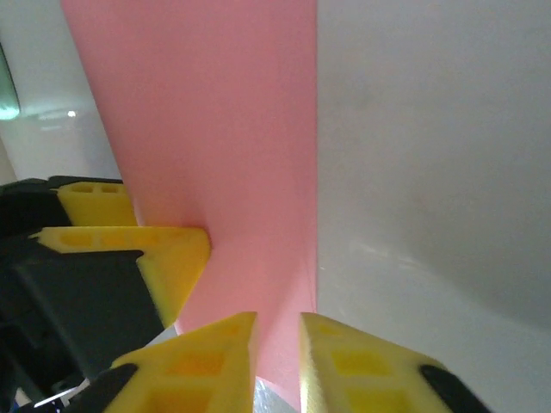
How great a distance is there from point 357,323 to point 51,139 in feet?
1.100

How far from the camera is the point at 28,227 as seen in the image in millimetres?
155

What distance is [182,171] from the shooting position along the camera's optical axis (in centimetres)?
15.0

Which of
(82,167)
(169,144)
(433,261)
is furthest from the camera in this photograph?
(82,167)

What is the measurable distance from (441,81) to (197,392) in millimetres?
84

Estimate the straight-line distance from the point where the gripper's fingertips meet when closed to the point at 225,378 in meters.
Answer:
0.036

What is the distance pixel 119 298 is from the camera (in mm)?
120

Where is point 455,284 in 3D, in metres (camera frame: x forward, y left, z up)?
(0.093, -0.050, -0.022)

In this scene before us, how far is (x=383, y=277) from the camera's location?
0.109 meters

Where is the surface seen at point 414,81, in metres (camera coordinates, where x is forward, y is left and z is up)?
(0.083, -0.035, 0.031)

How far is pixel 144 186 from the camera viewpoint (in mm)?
162

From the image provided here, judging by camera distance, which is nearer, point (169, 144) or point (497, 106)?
point (497, 106)

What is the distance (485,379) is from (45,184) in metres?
0.192

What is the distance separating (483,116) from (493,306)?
1.94 inches

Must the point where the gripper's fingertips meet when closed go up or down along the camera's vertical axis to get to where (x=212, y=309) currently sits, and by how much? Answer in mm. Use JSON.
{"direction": "down", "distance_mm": 21}

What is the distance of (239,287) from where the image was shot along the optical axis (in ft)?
0.536

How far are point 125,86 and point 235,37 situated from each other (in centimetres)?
6.3

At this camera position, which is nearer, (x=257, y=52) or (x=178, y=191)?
(x=257, y=52)

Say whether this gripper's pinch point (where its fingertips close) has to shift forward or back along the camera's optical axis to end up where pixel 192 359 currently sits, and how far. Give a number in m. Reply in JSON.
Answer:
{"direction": "back", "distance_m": 0.022}

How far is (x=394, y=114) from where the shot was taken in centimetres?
8.9

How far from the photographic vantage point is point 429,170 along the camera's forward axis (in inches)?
3.44

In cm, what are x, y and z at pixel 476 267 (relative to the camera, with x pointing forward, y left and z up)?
(8.7, -5.3, -1.6)

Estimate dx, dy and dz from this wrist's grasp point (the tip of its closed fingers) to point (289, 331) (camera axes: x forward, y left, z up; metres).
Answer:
(0.061, -0.006, -0.024)

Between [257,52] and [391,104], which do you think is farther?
[257,52]

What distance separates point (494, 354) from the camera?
0.092 meters

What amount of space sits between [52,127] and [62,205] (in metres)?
0.194

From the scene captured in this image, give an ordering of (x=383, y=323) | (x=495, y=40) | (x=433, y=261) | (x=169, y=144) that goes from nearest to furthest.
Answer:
(x=495, y=40), (x=433, y=261), (x=383, y=323), (x=169, y=144)
